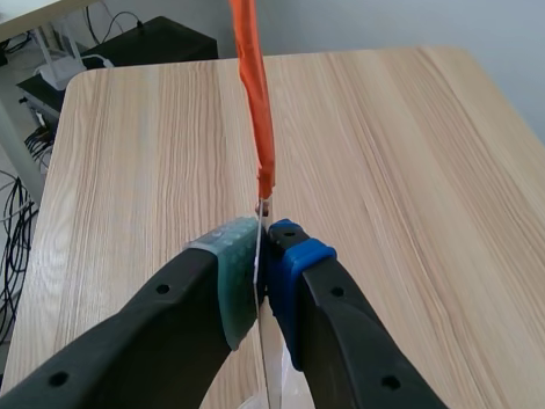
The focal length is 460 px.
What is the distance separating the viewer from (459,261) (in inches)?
17.25

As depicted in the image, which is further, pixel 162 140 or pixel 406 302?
pixel 162 140

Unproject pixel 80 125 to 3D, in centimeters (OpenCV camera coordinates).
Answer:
(-24.2, -9.9, 59.8)

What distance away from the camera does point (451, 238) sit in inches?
18.04

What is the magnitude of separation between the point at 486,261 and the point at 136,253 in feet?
1.15

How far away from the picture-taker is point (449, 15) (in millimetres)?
911

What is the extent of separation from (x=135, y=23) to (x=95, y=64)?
40.1cm

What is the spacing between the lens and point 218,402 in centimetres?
35.4

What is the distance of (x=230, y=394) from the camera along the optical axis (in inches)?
14.11

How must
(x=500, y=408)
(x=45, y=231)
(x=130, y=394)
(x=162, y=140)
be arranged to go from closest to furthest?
(x=130, y=394), (x=500, y=408), (x=45, y=231), (x=162, y=140)

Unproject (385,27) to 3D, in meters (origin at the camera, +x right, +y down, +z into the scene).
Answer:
(0.260, -0.407, 1.042)

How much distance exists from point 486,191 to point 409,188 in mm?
88

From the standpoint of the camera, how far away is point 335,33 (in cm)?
116.8

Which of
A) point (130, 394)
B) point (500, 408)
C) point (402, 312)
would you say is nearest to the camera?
point (130, 394)

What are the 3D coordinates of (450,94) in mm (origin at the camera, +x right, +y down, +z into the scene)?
(252, -156, 632)

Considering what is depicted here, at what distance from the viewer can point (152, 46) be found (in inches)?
47.37

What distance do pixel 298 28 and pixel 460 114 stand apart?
2.561ft

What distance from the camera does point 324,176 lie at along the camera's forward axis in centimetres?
52.4

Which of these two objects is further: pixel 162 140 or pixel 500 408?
pixel 162 140

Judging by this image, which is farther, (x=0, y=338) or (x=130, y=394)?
(x=0, y=338)

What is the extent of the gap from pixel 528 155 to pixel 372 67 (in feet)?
0.85

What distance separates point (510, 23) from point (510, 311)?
65.4 cm

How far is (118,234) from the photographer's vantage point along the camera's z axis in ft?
1.56
